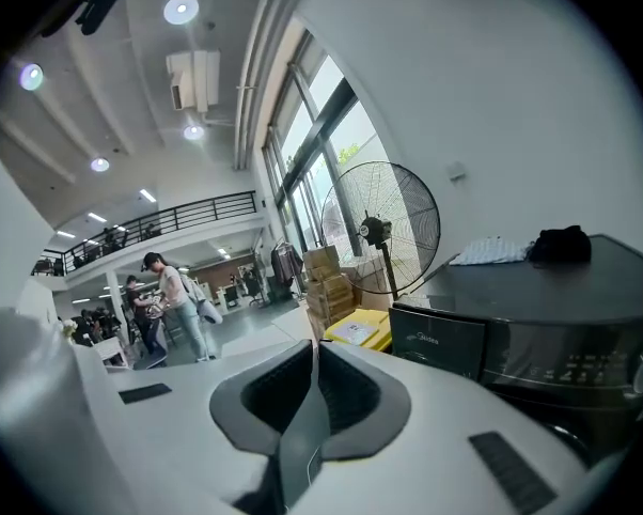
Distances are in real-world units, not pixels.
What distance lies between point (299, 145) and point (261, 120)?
1955 millimetres

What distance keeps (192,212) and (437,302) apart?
628.4 cm

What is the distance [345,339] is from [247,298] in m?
5.039

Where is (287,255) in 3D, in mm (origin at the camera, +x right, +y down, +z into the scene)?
(-770, -36, 3635)

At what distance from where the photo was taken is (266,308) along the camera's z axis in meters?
3.985

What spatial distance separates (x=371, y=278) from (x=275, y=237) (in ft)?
11.943

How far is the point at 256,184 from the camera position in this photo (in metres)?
5.040

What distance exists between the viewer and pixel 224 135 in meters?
4.510

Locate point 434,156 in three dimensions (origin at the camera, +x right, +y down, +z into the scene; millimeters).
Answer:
(669, -596, 755)

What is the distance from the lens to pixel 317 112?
6.501 ft

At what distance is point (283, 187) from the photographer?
3625mm

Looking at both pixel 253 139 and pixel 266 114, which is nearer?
pixel 266 114

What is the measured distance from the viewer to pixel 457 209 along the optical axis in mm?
743

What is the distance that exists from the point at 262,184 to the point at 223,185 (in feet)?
5.816

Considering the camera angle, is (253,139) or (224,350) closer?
(224,350)

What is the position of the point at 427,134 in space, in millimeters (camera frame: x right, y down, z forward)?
(640, -738, 729)

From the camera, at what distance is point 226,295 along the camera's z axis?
15.373 feet

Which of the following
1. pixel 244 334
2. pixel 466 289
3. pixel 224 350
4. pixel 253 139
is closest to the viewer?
pixel 466 289

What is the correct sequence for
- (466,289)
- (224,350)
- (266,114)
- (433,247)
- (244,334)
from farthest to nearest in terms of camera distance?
1. (266,114)
2. (244,334)
3. (224,350)
4. (433,247)
5. (466,289)

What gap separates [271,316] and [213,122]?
569.7 centimetres

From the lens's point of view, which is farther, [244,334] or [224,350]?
[244,334]

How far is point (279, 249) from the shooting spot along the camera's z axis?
11.745 feet

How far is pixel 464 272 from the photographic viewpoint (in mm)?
378
